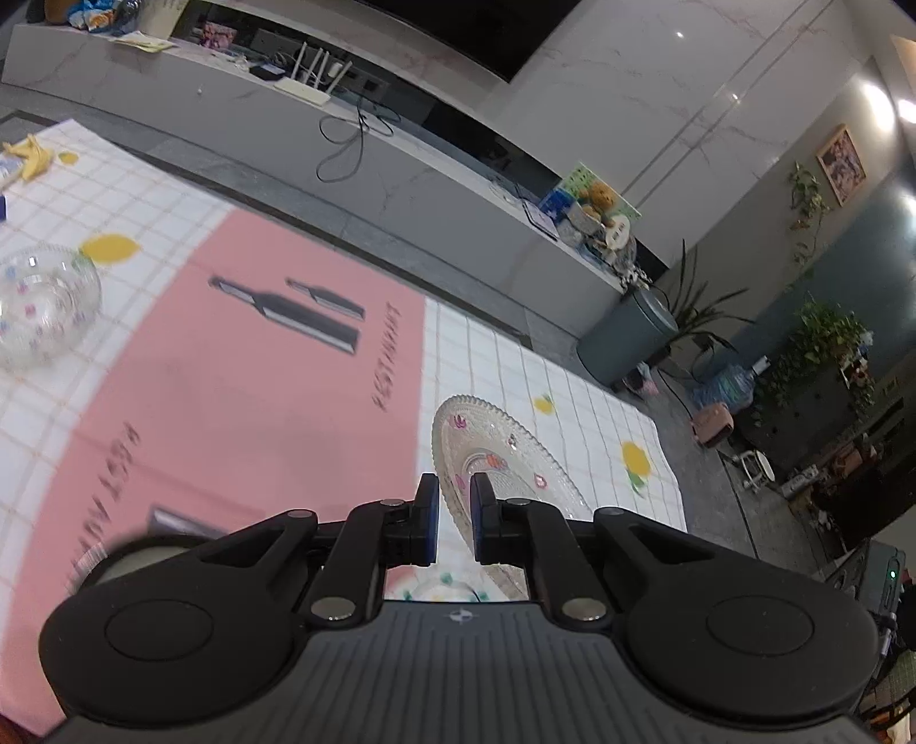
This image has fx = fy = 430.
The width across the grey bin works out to 0.8 ft.
